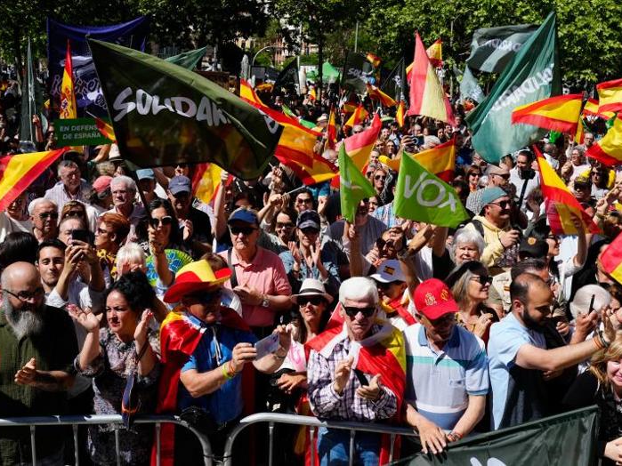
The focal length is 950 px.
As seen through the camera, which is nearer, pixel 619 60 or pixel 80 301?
pixel 80 301

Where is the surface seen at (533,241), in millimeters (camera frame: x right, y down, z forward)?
(1850, 70, 7921)

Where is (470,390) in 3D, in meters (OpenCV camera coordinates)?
(0.84, 0.83, 5.01)

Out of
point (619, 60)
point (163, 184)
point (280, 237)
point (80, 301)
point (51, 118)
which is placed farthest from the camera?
point (619, 60)

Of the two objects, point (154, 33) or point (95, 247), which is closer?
point (95, 247)

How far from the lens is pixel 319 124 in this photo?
17.2 m

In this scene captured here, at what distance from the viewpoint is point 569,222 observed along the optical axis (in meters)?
7.63

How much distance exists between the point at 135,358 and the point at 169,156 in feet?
4.70

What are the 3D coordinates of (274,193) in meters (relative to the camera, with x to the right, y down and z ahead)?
(-0.35, -0.38, 9.13)

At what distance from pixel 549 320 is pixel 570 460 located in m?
0.95

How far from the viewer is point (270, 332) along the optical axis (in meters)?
6.85

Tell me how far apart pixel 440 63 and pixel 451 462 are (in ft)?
51.9

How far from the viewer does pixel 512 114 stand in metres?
9.53

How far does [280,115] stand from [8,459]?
4.55m

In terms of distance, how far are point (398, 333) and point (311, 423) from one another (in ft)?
2.20

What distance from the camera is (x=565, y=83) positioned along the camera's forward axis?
40.2m

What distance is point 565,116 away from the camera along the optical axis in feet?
31.0

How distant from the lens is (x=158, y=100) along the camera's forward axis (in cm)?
581

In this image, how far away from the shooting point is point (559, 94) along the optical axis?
10124 mm

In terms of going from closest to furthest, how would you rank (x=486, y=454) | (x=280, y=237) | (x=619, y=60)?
(x=486, y=454)
(x=280, y=237)
(x=619, y=60)

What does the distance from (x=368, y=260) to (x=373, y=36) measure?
37.0 m

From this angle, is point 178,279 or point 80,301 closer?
point 178,279

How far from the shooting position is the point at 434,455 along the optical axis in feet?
15.9
